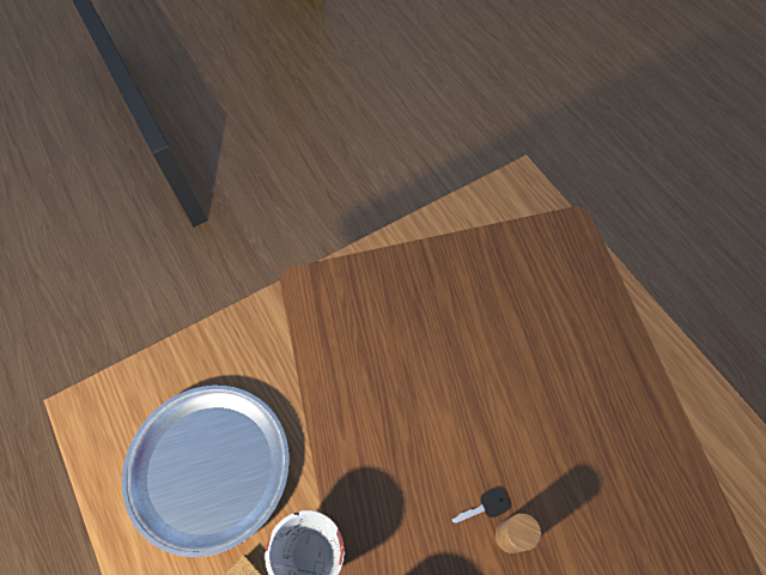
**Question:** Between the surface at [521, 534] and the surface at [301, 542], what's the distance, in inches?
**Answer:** 8.2 in.

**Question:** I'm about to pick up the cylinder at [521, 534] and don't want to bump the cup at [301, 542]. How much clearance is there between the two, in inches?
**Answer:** 5.6 in.

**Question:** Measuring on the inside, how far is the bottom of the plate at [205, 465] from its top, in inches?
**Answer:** 0.5 in.

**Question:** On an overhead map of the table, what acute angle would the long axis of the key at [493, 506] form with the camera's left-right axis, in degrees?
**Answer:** 21 degrees.

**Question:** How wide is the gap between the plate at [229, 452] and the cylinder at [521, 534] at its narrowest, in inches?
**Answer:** 8.2 in.

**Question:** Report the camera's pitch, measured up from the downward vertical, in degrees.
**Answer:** 27 degrees.

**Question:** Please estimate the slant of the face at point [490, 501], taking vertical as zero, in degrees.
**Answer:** 90 degrees.

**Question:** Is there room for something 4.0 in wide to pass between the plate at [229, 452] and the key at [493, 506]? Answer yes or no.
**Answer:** Yes.

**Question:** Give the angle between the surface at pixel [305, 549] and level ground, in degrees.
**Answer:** 0 degrees.

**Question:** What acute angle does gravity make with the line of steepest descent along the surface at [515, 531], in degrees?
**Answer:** 90 degrees.

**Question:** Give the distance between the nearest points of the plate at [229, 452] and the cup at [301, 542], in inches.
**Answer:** 1.0 in.

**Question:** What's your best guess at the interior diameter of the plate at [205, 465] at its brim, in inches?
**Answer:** 6.2 in.

